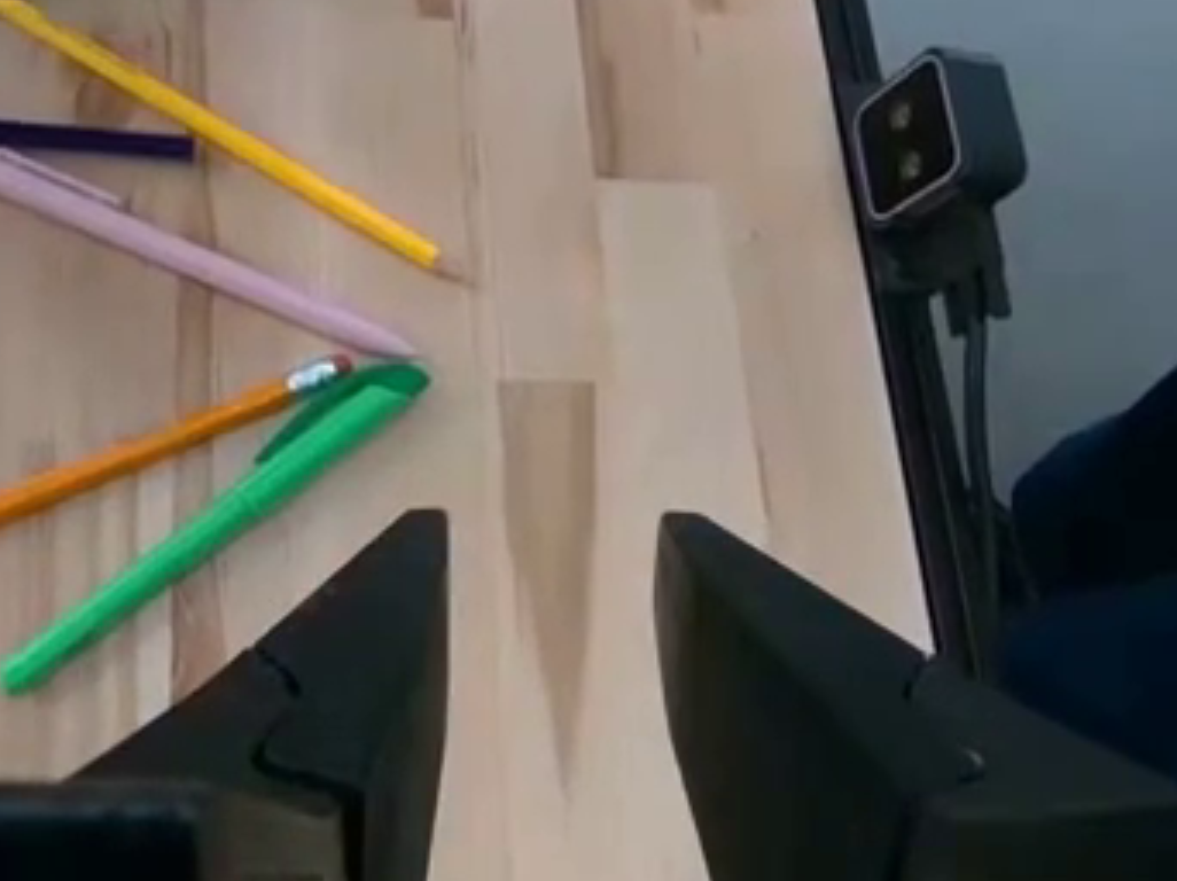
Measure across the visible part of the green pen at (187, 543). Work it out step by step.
True span ≈ 13.6 cm
Edges: (9, 690), (406, 365)
Span in the image = √((406 - 9)² + (690 - 365)²) = 513 px
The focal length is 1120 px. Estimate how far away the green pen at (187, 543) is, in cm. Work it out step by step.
Distance from the camera = focal length · true span / span in the image = 1120 · 13.6 / 513 = 29.7 cm
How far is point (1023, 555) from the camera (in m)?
0.370
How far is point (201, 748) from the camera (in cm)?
6.2
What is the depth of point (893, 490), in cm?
36.4
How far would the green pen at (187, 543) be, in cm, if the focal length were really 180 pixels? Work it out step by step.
Distance from the camera = focal length · true span / span in the image = 180 · 13.6 / 513 = 4.8 cm
